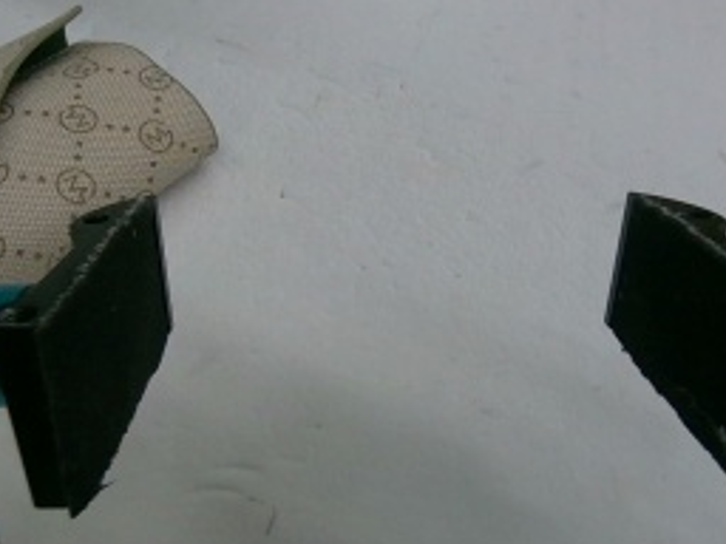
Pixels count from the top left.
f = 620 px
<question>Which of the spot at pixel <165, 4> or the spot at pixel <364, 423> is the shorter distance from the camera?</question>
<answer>The spot at pixel <364, 423>.</answer>
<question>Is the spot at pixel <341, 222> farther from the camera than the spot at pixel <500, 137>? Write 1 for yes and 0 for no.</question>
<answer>0</answer>
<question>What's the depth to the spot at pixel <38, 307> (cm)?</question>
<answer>Approx. 7.0 cm.</answer>
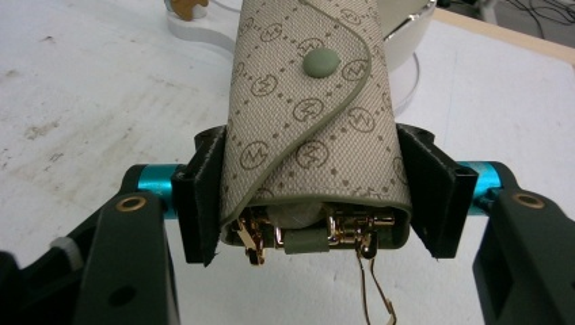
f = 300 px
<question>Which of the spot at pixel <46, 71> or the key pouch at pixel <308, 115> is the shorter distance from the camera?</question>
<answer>The key pouch at pixel <308, 115>.</answer>
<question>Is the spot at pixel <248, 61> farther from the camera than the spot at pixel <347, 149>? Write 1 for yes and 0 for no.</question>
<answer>1</answer>
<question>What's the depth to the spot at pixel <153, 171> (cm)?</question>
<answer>Approx. 8.8 cm.</answer>
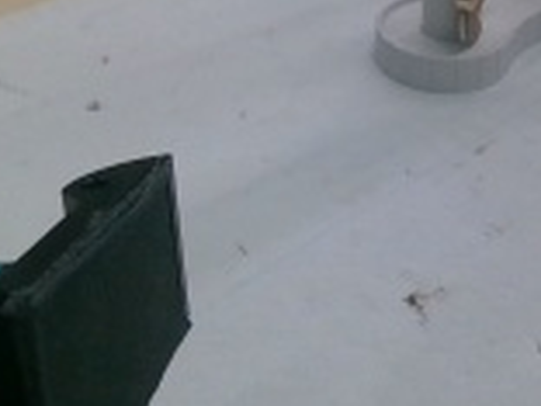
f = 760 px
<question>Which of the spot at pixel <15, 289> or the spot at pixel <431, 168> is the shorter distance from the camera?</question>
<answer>The spot at pixel <15, 289>.</answer>
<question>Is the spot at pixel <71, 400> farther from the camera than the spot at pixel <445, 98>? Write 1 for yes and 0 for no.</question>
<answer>0</answer>
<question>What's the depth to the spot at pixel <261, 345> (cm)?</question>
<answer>Approx. 21.4 cm.</answer>
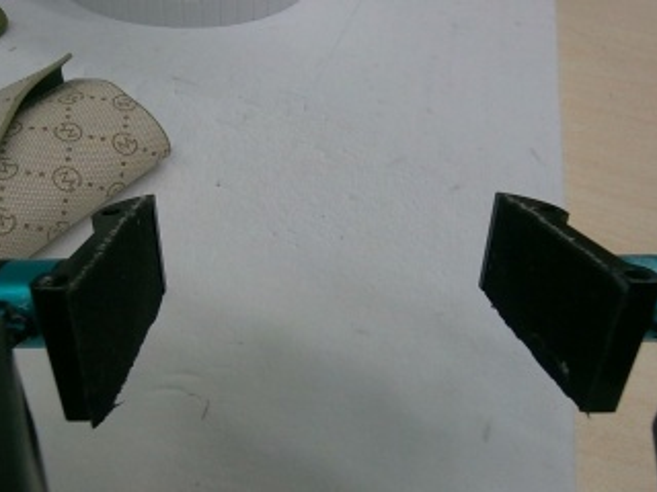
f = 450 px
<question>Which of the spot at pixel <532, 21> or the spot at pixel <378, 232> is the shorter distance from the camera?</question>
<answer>The spot at pixel <378, 232>.</answer>
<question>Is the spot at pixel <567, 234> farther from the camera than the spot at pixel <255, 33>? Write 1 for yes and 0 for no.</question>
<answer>0</answer>
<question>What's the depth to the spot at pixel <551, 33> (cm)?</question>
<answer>Approx. 29.0 cm.</answer>
